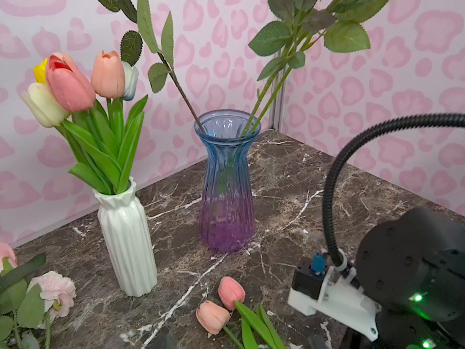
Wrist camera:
**Question:** If a hook dragged the pink tulip at <70, 86> horizontally until it reached the nearer side edge of the picture, would it move right or left?
a: right
b: left
**Answer:** b

**Question:** Would placing the white vase require less free space than placing the pink tulip at <70, 86>?
a: yes
b: no
**Answer:** b

**Question:** If the only one of the white vase and the pink tulip at <70, 86> left unmoved is the one nearest the lens, is the white vase left unmoved?
a: yes
b: no
**Answer:** b

